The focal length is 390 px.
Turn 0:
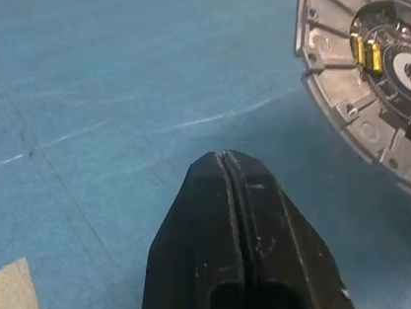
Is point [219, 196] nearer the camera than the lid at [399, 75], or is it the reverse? Point [219, 196]
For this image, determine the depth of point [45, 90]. Around 184 millimeters
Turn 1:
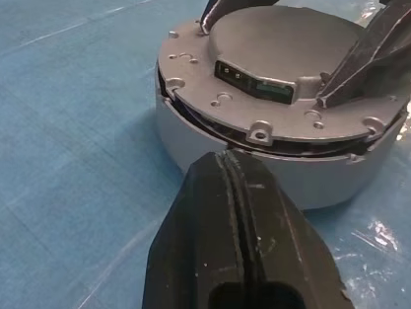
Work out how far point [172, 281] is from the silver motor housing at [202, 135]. Around 63 millimeters
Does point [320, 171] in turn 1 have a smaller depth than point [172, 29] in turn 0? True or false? True
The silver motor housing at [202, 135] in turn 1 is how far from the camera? Around 120 millimeters
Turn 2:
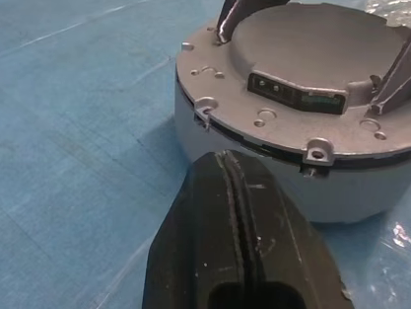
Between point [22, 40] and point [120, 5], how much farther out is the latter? Around 36 millimeters
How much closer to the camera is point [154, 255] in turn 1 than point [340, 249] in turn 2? 59 millimeters
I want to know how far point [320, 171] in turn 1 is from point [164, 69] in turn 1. Around 61 millimeters
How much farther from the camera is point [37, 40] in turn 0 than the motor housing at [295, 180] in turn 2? 103 millimeters
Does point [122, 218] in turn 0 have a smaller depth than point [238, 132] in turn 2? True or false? False
